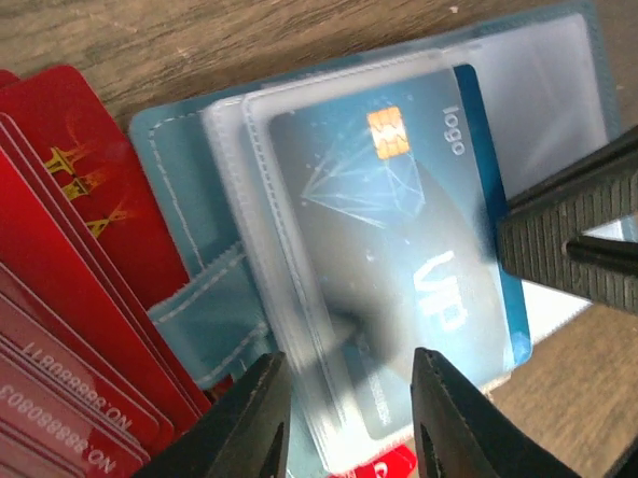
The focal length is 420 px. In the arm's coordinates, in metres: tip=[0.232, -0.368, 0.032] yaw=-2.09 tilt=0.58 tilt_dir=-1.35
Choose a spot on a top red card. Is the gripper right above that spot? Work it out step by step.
Top red card: pixel (80, 144)
Going straight down, the gripper lands at: (341, 368)
Gap right in the picture: about -0.053 m
Gap up in the picture: about 0.053 m
Picture right, in the arm's axes = (cos(yaw), sin(yaw)) = (cos(-2.09), sin(-2.09)) = (-0.496, -0.868)
Picture up, in the arm's axes = (-sin(yaw), cos(yaw)) = (0.868, -0.496)
Move = gap right * picture right + gap up * picture up = -0.053 * (-0.496, -0.868) + 0.053 * (0.868, -0.496) = (0.072, 0.020) m
Target = tip + move = (0.232, -0.368) + (0.072, 0.020) = (0.304, -0.348) m
Distance to move = sqrt(0.072^2 + 0.020^2) = 0.075 m
Lined up (within 0.02 m)? 0.075 >= 0.02, so no
